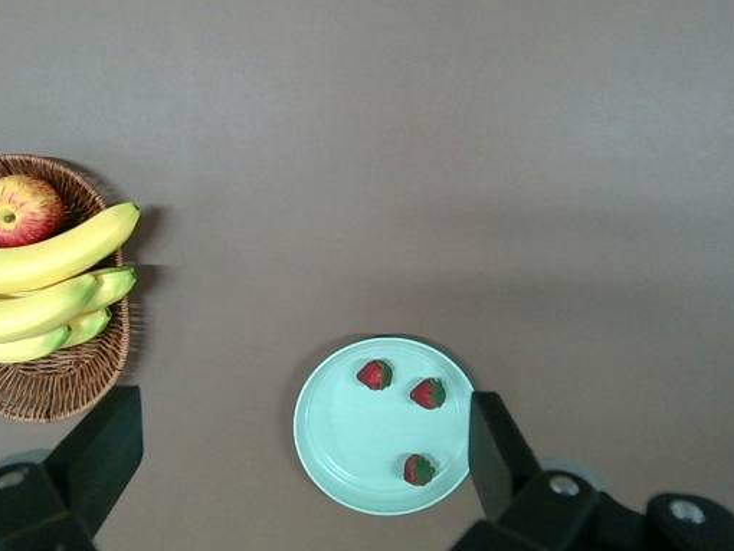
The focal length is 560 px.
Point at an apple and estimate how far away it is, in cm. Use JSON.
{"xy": [17, 209], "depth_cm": 52.6}
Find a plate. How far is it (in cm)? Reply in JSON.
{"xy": [354, 432], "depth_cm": 61.0}
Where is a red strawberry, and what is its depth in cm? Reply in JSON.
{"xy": [428, 393], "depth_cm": 58.7}
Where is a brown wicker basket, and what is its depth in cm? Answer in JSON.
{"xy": [64, 384], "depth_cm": 59.9}
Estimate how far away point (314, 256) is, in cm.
59.6
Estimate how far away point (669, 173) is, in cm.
58.1
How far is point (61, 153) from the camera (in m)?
0.585
